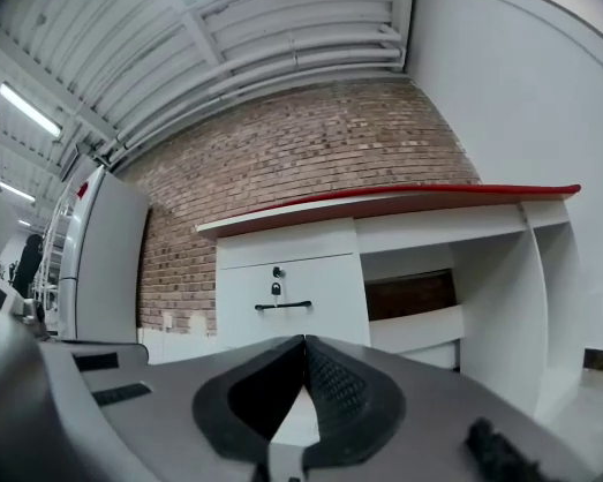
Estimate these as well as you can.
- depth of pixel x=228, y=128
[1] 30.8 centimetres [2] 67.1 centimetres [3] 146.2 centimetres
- 3
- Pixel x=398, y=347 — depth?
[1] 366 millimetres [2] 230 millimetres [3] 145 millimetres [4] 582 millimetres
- 4
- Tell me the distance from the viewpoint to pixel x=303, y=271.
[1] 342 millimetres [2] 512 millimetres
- 1
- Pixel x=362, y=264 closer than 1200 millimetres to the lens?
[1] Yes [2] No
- 1
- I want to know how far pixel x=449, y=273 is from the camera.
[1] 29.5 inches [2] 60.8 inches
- 1
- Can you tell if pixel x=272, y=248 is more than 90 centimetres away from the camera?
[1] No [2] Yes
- 1
